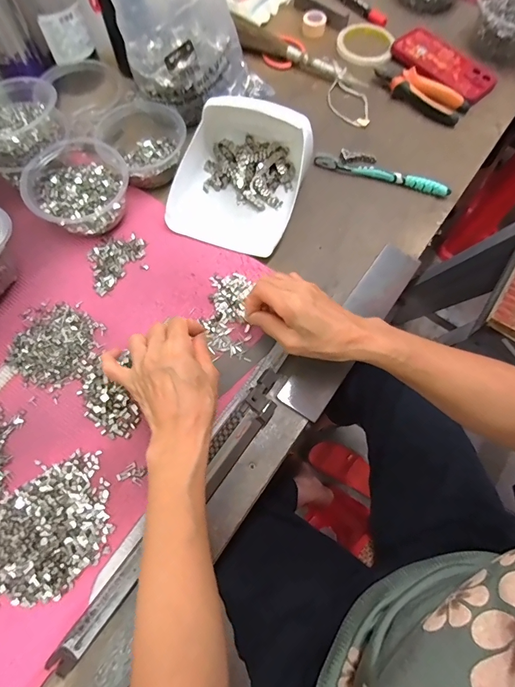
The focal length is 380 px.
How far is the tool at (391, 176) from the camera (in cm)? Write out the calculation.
Opposite edges: (314, 157), (450, 193)
Real size parallel to the image plane ≈ 19.5 cm
Size in the image = √((450 - 314)² + (193 - 157)²) = 141 px
Distance = focal length · real size / size in the image = 380 · 19.5 / 141 = 52.6 cm
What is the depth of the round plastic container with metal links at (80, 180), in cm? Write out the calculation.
Opposite edges: (19, 185), (128, 185)
Real size parallel to the image plane ≈ 13.4 cm
Size in the image = 128 - 19 = 109 px
Distance = focal length · real size / size in the image = 380 · 13.4 / 109 = 46.7 cm
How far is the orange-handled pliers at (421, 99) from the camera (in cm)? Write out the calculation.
Opposite edges: (375, 68), (461, 116)
Real size parallel to the image plane ≈ 15.1 cm
Size in the image = √((461 - 375)² + (116 - 68)²) = 98 px
Distance = focal length · real size / size in the image = 380 · 15.1 / 98 = 58.6 cm
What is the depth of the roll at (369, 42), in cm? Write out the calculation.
Opposite edges: (336, 40), (394, 40)
Real size parallel to the image plane ≈ 9.8 cm
Size in the image = 394 - 336 = 58 px
Distance = focal length · real size / size in the image = 380 · 9.8 / 58 = 64.2 cm
